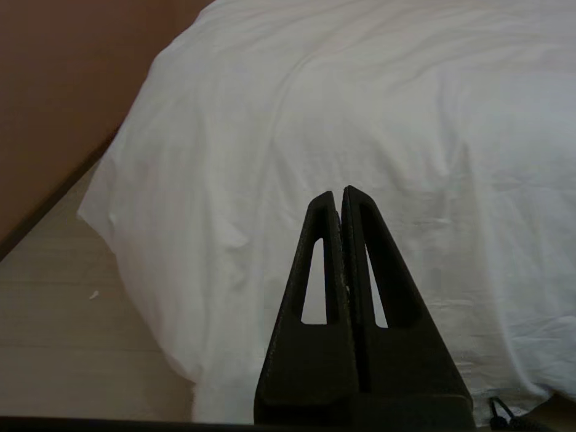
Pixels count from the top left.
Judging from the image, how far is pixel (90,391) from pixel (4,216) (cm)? About 66.2cm.
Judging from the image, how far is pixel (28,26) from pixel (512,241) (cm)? About 149.7cm.
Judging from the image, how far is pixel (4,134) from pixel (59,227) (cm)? About 30.6cm.
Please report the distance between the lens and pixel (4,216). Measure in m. About 1.197m.
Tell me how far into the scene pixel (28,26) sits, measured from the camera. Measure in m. About 1.289m.
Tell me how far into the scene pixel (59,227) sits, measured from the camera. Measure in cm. About 127.3cm.
